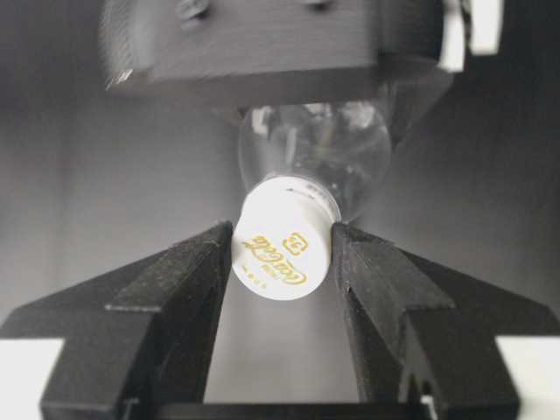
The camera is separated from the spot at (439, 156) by 34 cm.
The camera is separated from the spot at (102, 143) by 37 cm.
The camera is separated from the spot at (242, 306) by 39 cm.
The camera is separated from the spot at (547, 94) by 31 cm.
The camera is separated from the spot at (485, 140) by 33 cm.
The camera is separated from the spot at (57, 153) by 38 cm.
